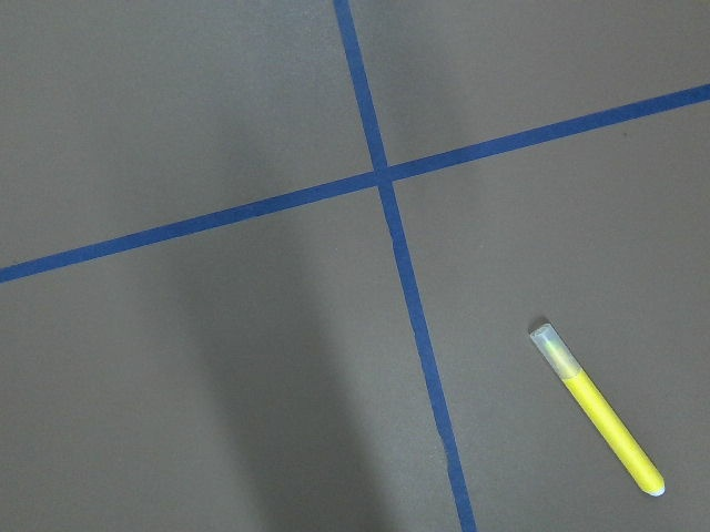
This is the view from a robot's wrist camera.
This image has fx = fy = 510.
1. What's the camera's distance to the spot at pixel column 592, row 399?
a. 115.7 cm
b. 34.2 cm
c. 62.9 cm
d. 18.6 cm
b. 34.2 cm
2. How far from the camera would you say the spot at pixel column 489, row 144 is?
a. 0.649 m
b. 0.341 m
b. 0.341 m
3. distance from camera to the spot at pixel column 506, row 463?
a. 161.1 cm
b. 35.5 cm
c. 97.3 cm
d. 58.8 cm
b. 35.5 cm
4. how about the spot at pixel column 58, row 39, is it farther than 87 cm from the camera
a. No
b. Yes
a. No
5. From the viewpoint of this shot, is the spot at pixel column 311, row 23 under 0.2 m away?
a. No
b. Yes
a. No
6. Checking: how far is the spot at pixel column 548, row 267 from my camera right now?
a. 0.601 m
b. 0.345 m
b. 0.345 m
